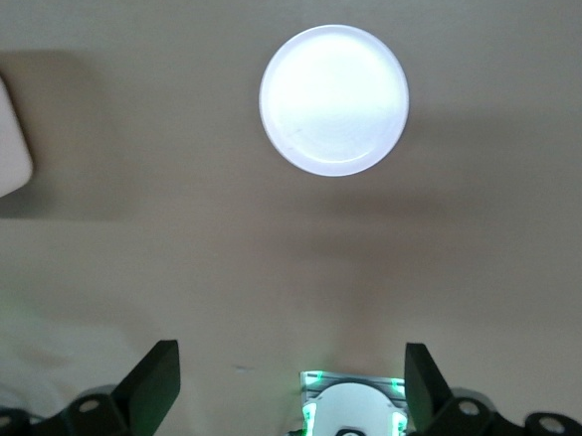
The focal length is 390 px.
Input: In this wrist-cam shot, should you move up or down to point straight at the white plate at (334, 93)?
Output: up
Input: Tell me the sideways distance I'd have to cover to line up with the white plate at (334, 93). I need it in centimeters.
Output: 3.2 centimeters right
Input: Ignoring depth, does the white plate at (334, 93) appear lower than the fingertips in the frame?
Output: no
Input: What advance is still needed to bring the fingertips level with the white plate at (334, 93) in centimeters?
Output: approx. 34.2 centimeters
